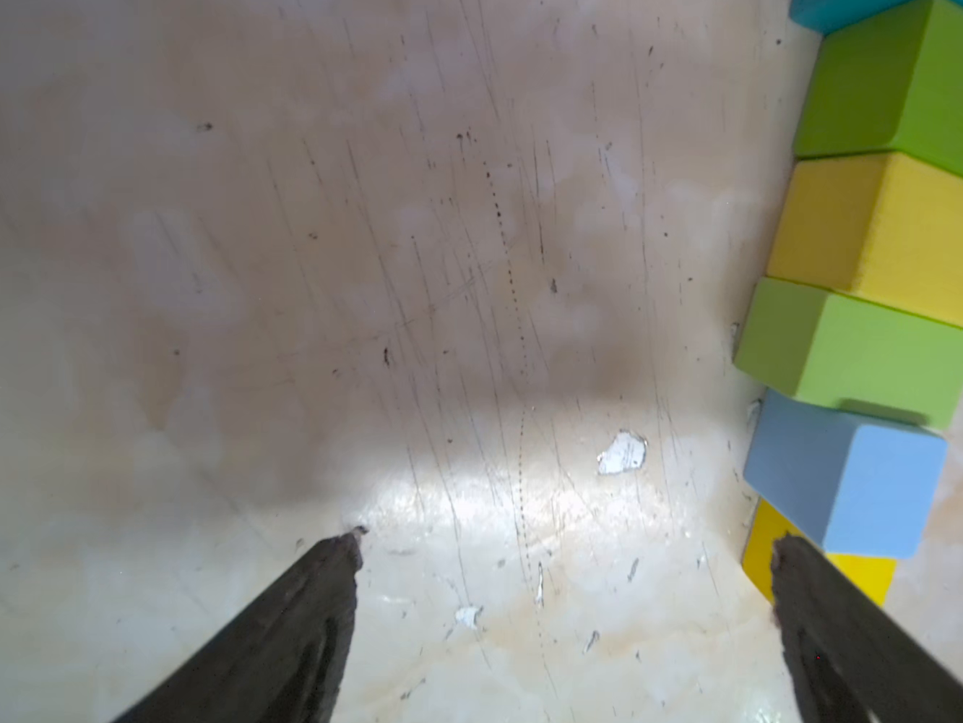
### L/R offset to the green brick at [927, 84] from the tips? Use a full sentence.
The lateral offset of the green brick at [927, 84] from the gripper fingertips is 7.7 centimeters right.

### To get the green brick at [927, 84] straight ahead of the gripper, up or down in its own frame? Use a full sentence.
In the gripper frame, the vertical direction toward the green brick at [927, 84] is up.

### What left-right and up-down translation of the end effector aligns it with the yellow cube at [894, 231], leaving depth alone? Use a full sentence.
To line the gripper up with the yellow cube at [894, 231], it should move 7.2 centimeters right and 5.2 centimeters up.

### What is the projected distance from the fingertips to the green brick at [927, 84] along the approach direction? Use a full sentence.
The forward distance from the fingertips along the approach axis to the green brick at [927, 84] is 4.4 centimeters.

